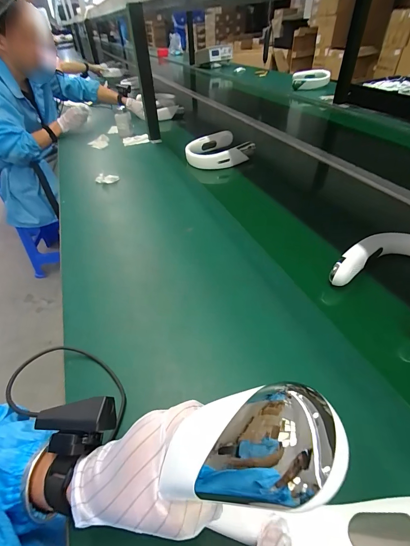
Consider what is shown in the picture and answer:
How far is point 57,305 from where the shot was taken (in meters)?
1.511

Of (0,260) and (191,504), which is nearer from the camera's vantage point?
(191,504)

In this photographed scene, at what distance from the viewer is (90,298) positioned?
1.633 feet

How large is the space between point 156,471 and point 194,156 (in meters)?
0.862

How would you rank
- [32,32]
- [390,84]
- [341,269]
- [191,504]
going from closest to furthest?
[191,504] < [341,269] < [32,32] < [390,84]

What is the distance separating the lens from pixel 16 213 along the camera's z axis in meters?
1.344

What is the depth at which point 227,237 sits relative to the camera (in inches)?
24.30

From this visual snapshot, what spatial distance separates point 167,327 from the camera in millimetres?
453

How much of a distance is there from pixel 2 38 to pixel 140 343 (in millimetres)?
1355

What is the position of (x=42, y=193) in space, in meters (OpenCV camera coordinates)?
(-0.791, -0.385, 1.336)

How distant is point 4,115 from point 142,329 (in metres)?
1.176

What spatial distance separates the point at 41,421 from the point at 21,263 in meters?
2.148

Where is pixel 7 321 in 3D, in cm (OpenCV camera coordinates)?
(-106.9, 26.1, 149.4)

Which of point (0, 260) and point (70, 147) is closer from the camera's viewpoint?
point (70, 147)

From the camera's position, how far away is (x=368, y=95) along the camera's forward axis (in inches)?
50.09

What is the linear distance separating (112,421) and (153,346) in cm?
15.2

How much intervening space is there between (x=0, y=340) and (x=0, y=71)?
4.014 ft

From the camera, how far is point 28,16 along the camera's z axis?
44.69 inches

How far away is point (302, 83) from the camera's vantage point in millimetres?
1684

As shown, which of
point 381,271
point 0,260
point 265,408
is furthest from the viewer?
point 0,260

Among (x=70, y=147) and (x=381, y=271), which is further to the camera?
(x=70, y=147)

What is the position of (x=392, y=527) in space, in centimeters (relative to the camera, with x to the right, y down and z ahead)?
(12.7, 17.3, 19.8)

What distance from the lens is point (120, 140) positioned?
1149 mm
